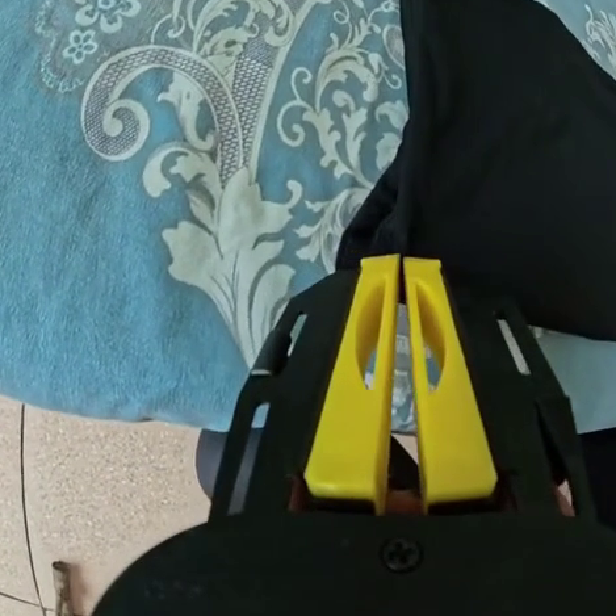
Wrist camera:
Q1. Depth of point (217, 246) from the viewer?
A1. Around 25cm.

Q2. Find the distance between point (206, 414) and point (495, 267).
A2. Looks like 31cm.

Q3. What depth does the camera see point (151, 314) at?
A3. It's about 23cm away.

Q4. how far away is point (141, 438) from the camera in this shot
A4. I'd estimate 94cm.

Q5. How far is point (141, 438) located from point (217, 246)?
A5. The distance is about 89cm.

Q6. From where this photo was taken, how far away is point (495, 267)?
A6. Around 36cm.

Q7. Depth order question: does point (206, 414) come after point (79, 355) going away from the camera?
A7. Yes

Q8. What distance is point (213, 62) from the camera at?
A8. That's 24cm.

